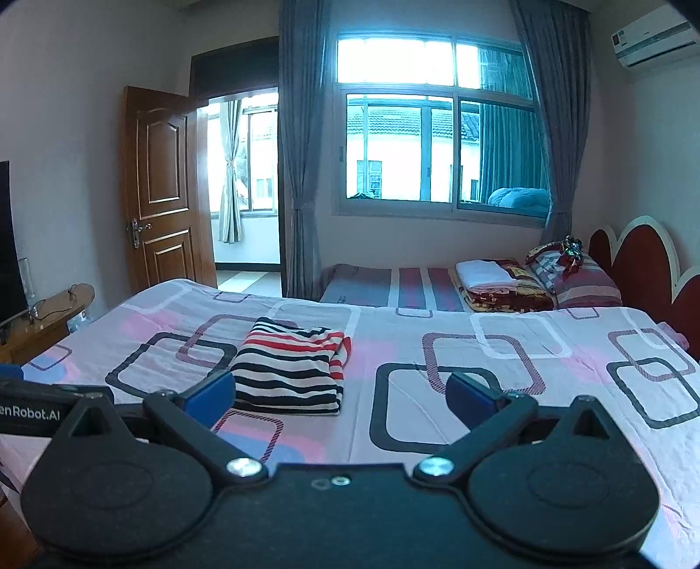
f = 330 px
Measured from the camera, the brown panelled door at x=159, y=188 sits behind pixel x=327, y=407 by 142 centimetres.
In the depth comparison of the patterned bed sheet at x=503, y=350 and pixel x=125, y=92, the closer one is the patterned bed sheet at x=503, y=350.
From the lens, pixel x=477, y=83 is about 188 centimetres away.
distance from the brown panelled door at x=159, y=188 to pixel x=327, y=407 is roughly 213 centimetres
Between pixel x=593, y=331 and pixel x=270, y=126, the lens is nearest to pixel x=593, y=331.
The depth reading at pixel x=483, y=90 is 187 centimetres.
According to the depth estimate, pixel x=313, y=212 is 222 centimetres from the camera.
